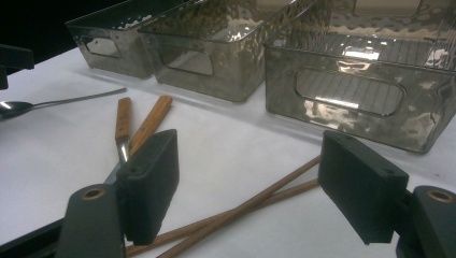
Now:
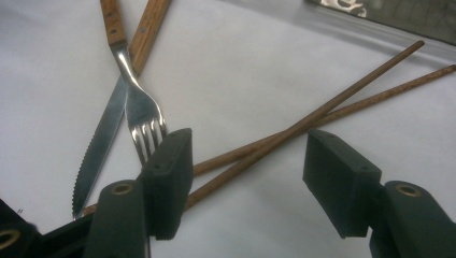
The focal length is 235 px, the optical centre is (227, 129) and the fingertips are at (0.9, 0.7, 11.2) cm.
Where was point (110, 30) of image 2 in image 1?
[118, 128]
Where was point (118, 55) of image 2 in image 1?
[121, 146]
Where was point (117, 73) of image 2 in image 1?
[117, 160]
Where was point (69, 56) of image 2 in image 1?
[84, 147]
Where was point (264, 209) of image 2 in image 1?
out of view
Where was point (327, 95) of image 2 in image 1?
[278, 178]
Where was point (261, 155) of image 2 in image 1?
[213, 229]
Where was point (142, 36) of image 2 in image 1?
[142, 132]
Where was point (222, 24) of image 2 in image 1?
[204, 125]
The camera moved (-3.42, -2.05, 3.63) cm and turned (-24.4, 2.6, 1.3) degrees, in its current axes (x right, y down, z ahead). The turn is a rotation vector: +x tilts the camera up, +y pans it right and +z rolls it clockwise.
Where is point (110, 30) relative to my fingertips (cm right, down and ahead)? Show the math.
Same point in image 1: (118, 128)
Lens distortion: small
Corrected for the turn = (118, 128) rotated by (24.4, -2.6, -1.3) degrees = (92, 23)
Parallax in x = 92 - 110 = -18 px
Pixels from centre = 92 - 227 = -135 px
Depth = (focal length × move right - pixels from centre × move ahead) / parallax = (235 × (-3.42) - (-135) × 3.63) / (-18) = (-803.7 - (-490.05)) / (-18) = -313.65 / (-18) = 17.4 cm
Right of the camera ≈ -8.8 cm
Down from the camera ≈ -7.4 cm
From the fingertips = (right, down, depth) - fingertips = (-8.8, -7.4, 17.4) - (0.9, 0.7, 11.2) = (-9.7, -8.1, 6.2) cm
Between the fingers? no
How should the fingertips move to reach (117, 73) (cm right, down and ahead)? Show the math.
Same point in image 1: (117, 160)
Lens distortion: small
Corrected for the turn = (117, 160) rotated by (24.4, -2.6, -1.3) degrees = (99, 60)
Parallax in x = 99 - 117 = -18 px
Pixels from centre = 99 - 227 = -128 px
Depth = (focal length × move right - pixels from centre × move ahead) / parallax = (235 × (-3.42) - (-128) × 3.63) / (-18) = (-803.7 - (-464.64)) / (-18) = -339.06 / (-18) = 18.8 cm
Right of the camera = (x - centre x) × depth / focal length = (117 - 227) × 18.8 / 235 = -8.8 cm
Down from the camera = (y - centre y) × depth / focal length = (73 - 129) × 18.8 / 235 = -4.5 cm
From the fingertips = (right, down, depth) - fingertips = (-8.8, -4.5, 18.8) - (0.9, 0.7, 11.2) = (-9.7, -5.2, 7.6) cm
Between the fingers? no
